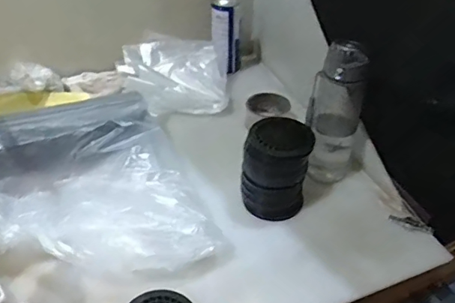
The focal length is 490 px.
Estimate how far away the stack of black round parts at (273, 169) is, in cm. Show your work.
Opposite edges: (284, 116), (264, 220)
Real size ≈ 16.9 cm
Size in pixels = √((284 - 264)² + (220 - 116)²) = 106 px
Distance from the camera = focal length · real size / size in pixels = 490 · 16.9 / 106 = 78.1 cm
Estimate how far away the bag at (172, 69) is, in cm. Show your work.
Opposite edges: (118, 71), (221, 71)
Real size ≈ 21.1 cm
Size in pixels = 221 - 118 = 103 px
Distance from the camera = focal length · real size / size in pixels = 490 · 21.1 / 103 = 100.4 cm
